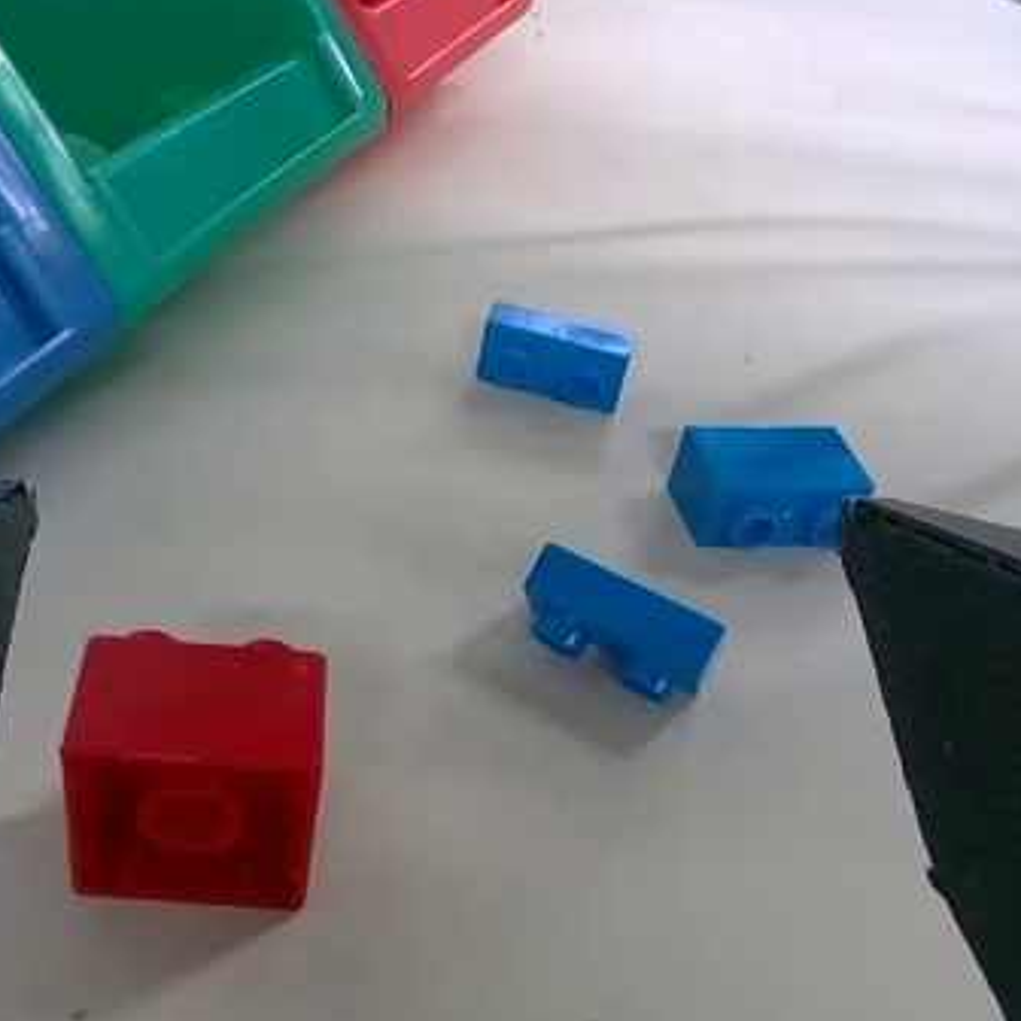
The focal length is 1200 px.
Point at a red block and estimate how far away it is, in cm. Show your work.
Pixel: (192, 773)
Edges: (61, 758), (321, 779)
Apparent size = sqrt((321 - 61)^2 + (779 - 758)^2) = 261 px
Real size: about 3.1 cm
Distance from the camera = focal length * real size / apparent size = 1200 * 3.1 / 261 = 14.3 cm
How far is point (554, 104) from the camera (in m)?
0.389
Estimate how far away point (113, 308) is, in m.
0.217
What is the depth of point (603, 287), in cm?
29.8
